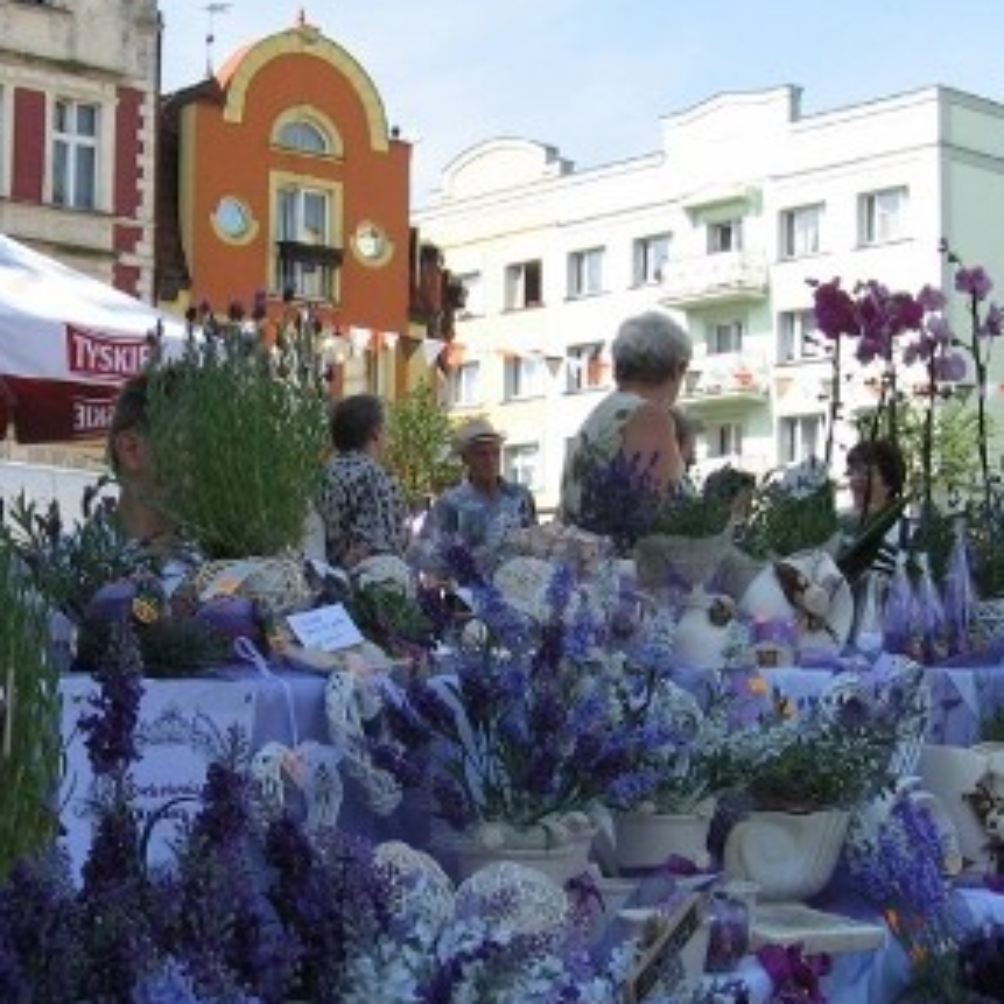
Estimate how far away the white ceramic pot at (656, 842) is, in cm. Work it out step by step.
Opposite edges: (612, 841), (710, 832)
Actual span ~ 12.0 cm
Apparent span = sqrt((710 - 612)**2 + (841 - 832)**2) = 98 px
Focal length ~ 2020 px
Distance from the camera = focal length * actual span / apparent span = 2020 * 12.0 / 98 = 247.3 cm
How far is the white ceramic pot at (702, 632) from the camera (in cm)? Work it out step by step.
Opposite edges: (702, 593), (702, 671)
Actual span ~ 11.6 cm
Apparent span = 671 - 593 = 78 px
Distance from the camera = focal length * actual span / apparent span = 2020 * 11.6 / 78 = 300.4 cm
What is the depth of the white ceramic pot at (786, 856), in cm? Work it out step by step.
Opposite edges: (722, 854), (841, 854)
Actual span ~ 16.0 cm
Apparent span = 841 - 722 = 119 px
Distance from the camera = focal length * actual span / apparent span = 2020 * 16.0 / 119 = 271.6 cm
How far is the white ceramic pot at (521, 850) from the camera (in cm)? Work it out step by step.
Opposite edges: (432, 851), (589, 853)
Actual span ~ 17.3 cm
Apparent span = sqrt((589 - 432)**2 + (853 - 851)**2) = 157 px
Distance from the camera = focal length * actual span / apparent span = 2020 * 17.3 / 157 = 222.6 cm
